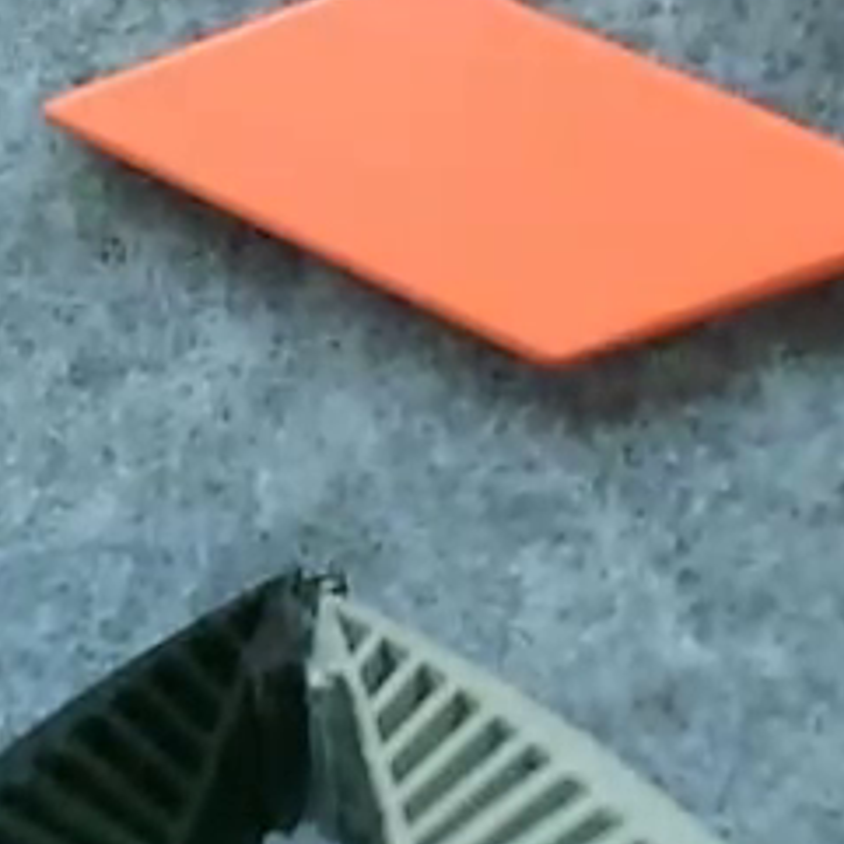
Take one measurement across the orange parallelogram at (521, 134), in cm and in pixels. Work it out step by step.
Physical size ≈ 2.5 cm
Edges: (443, 314), (569, 25)
Size in pixels = √((569 - 443)² + (314 - 25)²) = 315 px
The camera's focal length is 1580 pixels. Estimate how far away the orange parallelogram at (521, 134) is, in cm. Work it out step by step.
Depth = focal length · physical size / size in pixels = 1580 · 2.5 / 315 = 12.5 cm
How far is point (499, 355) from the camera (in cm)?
13.2
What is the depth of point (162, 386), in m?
0.137
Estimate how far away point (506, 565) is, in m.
0.132
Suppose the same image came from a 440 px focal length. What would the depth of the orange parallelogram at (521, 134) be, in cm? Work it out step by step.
Depth = focal length · physical size / size in pixels = 440 · 2.5 / 315 = 3.5 cm
